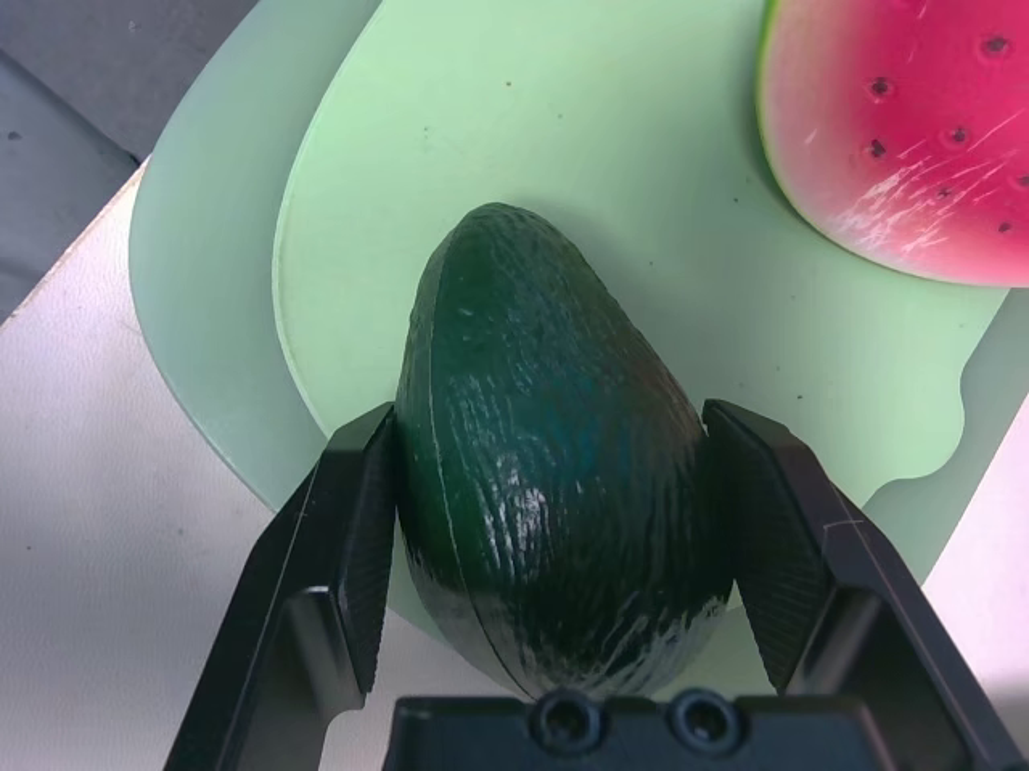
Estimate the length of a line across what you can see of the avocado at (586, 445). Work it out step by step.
Real span ≈ 5.4 cm
Edge pixels: (400, 478), (701, 425)
Apparent span = √((701 - 400)² + (478 - 425)²) = 306 px
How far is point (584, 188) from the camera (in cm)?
14.9
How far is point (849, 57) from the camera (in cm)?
12.5
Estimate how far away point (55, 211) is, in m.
0.299
